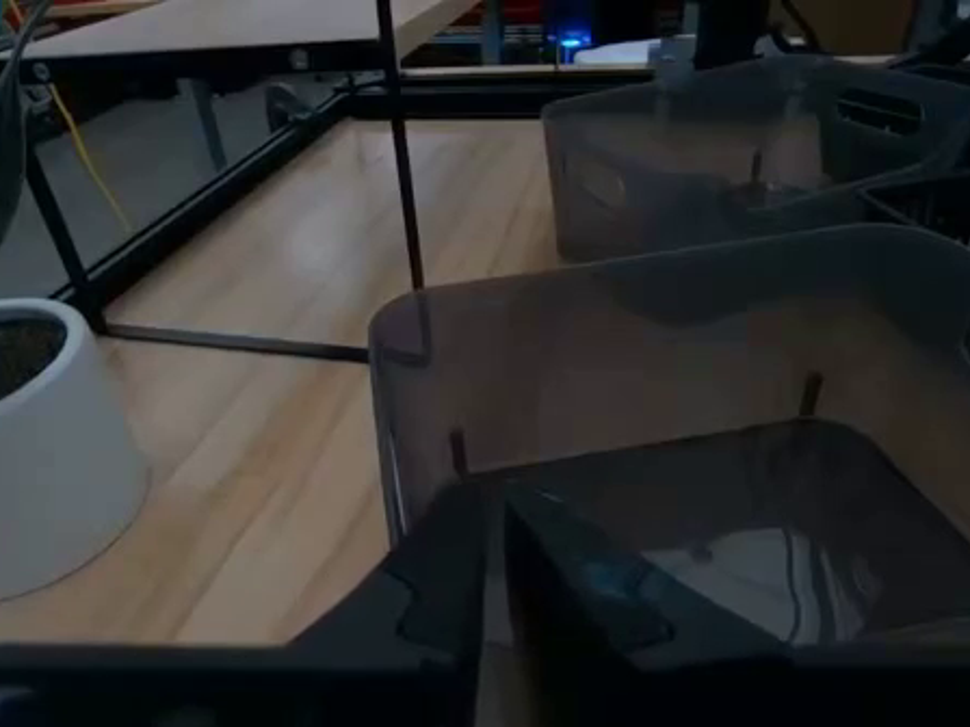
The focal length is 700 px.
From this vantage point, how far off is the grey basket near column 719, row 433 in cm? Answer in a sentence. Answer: The depth is 29.1 cm.
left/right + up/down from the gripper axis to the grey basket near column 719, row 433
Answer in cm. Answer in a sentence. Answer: It's 10.6 cm to the right and 5.9 cm down.
